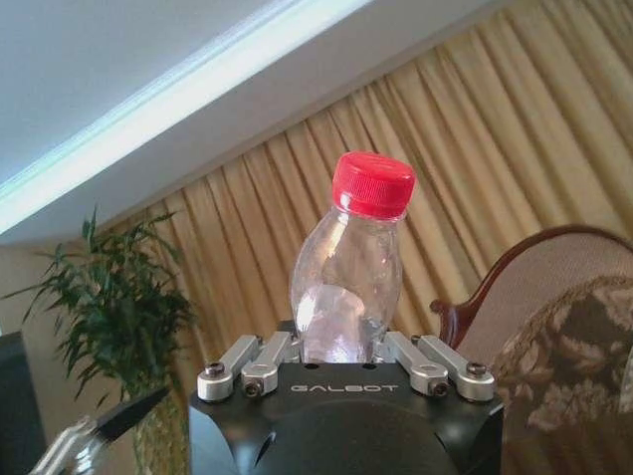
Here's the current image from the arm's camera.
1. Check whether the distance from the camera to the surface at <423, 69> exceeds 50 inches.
Yes.
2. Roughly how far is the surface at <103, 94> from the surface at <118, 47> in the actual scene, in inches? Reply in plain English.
As the crow flies, the surface at <103, 94> to the surface at <118, 47> is 12.7 inches.
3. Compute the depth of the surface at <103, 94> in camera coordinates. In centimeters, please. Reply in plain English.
The surface at <103, 94> is at a depth of 194.6 centimeters.
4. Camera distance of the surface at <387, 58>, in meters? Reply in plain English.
The camera is separated from the surface at <387, 58> by 2.251 meters.
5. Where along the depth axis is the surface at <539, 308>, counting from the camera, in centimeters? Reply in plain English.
The estimated depth of the surface at <539, 308> from the camera is 143.8 centimeters.
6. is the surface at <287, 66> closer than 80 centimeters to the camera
No.
